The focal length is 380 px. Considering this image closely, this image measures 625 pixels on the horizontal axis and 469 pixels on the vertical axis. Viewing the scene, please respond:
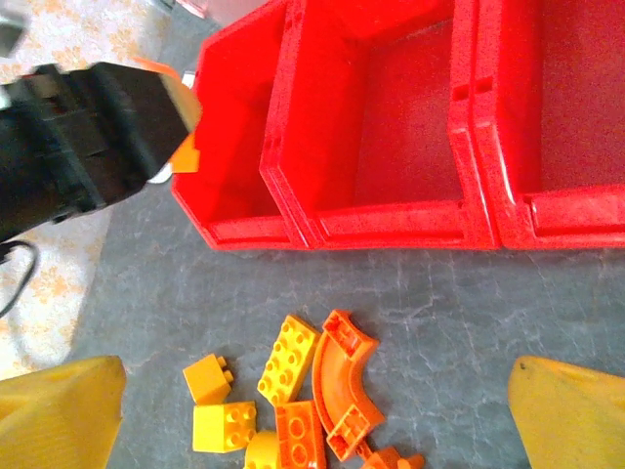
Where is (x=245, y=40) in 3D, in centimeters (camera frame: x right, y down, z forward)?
(-5.8, -15.7, 31.3)

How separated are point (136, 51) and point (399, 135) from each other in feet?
2.00

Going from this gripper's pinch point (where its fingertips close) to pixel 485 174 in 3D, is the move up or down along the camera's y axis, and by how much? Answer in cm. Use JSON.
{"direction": "up", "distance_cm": 5.9}

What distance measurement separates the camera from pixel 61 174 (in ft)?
0.58

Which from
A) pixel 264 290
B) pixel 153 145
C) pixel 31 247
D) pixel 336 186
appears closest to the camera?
pixel 153 145

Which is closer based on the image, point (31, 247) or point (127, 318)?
point (127, 318)

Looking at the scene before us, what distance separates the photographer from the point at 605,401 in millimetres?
68

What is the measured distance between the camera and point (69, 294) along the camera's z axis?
0.63 metres

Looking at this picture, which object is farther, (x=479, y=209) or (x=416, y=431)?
(x=416, y=431)

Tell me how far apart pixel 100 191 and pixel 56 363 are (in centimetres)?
60.8

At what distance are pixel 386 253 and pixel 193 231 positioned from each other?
9.76 inches

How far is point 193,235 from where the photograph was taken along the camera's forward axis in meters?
0.42

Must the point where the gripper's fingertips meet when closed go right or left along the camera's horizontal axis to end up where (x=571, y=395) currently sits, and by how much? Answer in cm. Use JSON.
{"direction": "right", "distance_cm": 4.8}

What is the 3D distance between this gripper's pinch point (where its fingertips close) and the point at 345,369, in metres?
0.16

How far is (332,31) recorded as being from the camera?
270 millimetres

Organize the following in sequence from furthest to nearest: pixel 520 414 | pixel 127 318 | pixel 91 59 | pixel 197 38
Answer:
pixel 91 59
pixel 197 38
pixel 127 318
pixel 520 414

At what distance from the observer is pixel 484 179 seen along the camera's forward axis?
16.4 cm

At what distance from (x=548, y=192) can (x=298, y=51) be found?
169 millimetres

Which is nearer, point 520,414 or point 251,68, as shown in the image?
point 520,414

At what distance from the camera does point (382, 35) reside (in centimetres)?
28.8

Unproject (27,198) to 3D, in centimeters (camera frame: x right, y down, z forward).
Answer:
(-12.8, -1.4, 16.8)

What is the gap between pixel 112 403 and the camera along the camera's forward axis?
0.289 feet

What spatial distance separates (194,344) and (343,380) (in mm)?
192

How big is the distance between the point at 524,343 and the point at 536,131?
110mm

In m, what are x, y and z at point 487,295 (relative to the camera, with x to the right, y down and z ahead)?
(0.095, 0.035, 0.210)

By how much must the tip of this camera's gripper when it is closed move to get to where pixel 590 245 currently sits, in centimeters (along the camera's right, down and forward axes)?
(11.7, -2.9, 6.9)

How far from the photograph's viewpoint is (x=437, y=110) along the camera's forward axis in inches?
9.97
